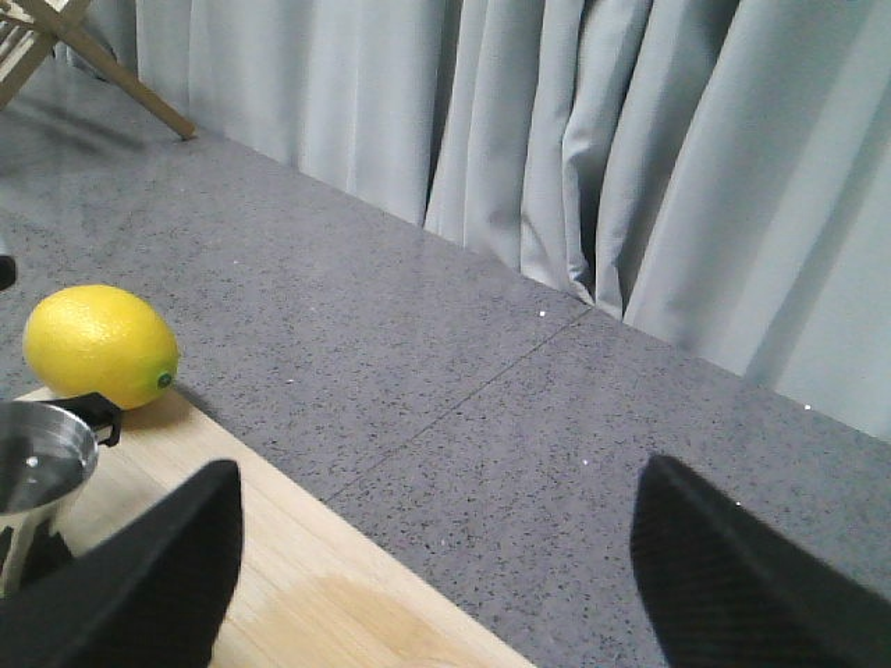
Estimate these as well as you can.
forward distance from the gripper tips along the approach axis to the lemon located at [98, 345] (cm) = 22.2
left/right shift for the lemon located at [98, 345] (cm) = 17.4 to the left
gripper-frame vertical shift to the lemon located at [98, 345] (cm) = 6.2 down
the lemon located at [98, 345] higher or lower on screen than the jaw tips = higher
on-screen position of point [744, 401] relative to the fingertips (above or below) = above
